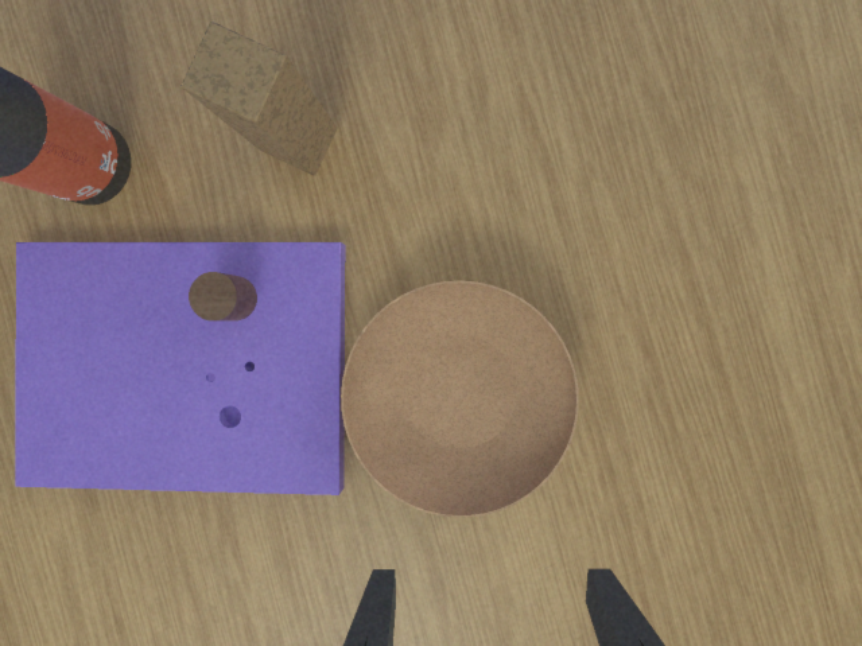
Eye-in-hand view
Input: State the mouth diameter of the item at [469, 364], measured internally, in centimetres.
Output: 13
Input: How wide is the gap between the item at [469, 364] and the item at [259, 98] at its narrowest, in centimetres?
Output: 9
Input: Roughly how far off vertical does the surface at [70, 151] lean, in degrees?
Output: 0
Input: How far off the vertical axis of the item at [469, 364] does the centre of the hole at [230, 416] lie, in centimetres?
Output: 14
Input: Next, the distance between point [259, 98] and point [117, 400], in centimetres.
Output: 21
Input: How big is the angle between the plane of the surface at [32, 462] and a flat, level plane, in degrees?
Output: 0
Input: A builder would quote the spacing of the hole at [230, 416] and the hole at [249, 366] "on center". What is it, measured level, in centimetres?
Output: 3
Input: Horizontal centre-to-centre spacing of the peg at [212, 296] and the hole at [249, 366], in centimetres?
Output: 4
